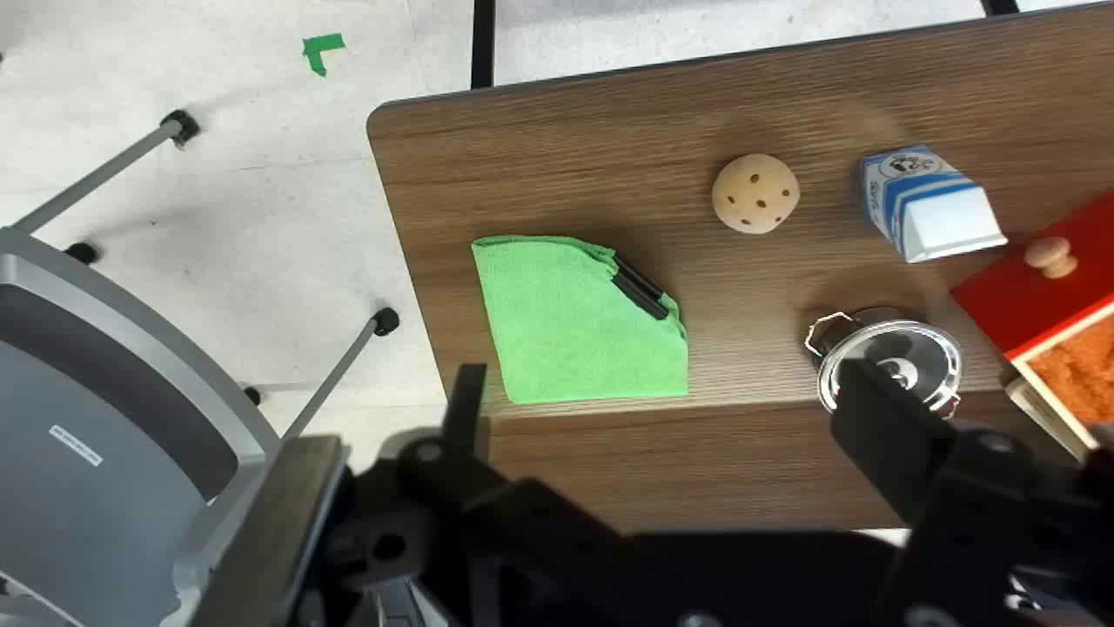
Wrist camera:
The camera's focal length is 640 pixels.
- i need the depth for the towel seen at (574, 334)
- About 50.3cm.
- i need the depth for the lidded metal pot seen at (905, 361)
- About 47.0cm.
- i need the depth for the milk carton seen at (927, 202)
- About 34.3cm.
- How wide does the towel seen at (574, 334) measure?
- About 14.7cm.
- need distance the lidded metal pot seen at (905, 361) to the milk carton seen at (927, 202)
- About 16.9cm.
